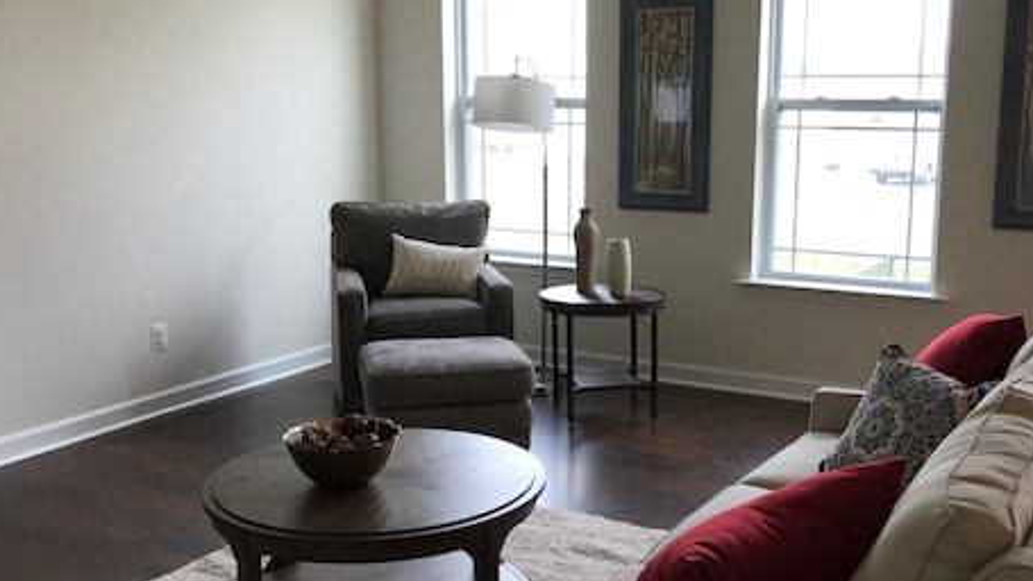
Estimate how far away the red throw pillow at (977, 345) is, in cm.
294.1
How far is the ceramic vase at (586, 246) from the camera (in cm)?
511.7
